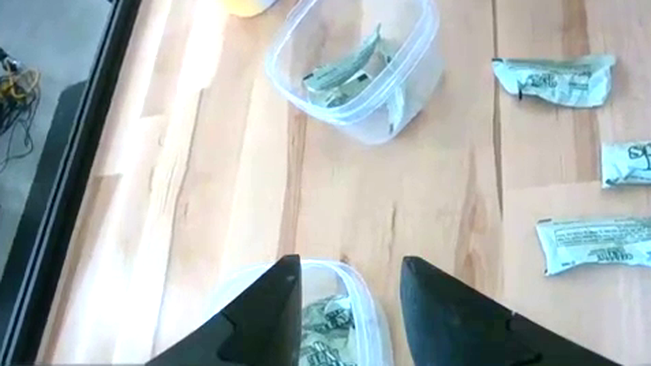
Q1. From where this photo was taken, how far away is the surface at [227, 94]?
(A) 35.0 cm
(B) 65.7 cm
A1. (A)

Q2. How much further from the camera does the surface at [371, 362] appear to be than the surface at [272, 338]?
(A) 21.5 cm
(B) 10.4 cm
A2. (B)

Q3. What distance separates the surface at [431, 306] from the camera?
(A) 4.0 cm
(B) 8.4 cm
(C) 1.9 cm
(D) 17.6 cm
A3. (B)

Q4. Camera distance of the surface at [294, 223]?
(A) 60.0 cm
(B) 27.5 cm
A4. (B)

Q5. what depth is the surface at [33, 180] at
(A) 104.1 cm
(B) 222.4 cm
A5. (B)

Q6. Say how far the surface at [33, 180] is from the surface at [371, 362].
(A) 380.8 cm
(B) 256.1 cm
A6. (B)

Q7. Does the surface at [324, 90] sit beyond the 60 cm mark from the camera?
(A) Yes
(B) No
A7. (B)

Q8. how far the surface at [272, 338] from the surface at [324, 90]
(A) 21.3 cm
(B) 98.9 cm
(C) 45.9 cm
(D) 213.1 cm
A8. (A)

